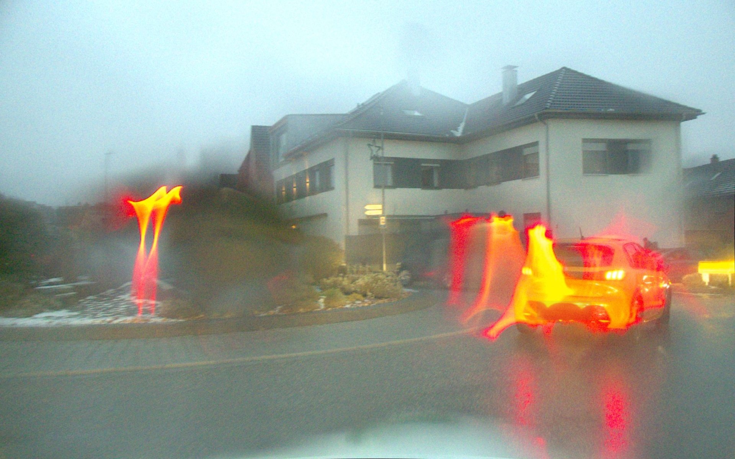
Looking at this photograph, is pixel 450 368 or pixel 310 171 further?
pixel 310 171

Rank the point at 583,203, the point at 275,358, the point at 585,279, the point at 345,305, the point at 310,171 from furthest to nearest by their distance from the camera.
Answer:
the point at 310,171 → the point at 583,203 → the point at 345,305 → the point at 585,279 → the point at 275,358

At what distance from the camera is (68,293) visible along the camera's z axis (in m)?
10.9

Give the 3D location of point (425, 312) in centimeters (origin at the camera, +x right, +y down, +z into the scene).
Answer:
(97, 155, 1160)

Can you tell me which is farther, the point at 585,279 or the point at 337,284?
the point at 337,284

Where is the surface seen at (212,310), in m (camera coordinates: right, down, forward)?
(-2.55, 1.27, 9.80)

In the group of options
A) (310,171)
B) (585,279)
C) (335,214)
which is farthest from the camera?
(310,171)

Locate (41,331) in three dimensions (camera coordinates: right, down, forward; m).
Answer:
(-4.57, 1.39, 8.51)

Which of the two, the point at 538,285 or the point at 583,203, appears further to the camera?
the point at 583,203

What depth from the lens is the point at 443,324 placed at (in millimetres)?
9992

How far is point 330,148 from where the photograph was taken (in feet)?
118

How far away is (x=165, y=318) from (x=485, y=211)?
90.6 feet

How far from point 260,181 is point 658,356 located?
46.7 m

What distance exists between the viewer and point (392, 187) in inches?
1400

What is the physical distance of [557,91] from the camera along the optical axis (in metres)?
31.3

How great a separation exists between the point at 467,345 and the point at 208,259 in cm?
696

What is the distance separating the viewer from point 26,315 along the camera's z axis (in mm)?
9426

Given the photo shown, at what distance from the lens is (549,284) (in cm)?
857

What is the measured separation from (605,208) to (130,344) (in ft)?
87.3

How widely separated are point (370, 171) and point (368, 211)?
356 centimetres

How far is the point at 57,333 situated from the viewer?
8559mm

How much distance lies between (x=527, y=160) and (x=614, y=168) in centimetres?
425

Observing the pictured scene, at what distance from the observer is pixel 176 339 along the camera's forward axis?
859 cm
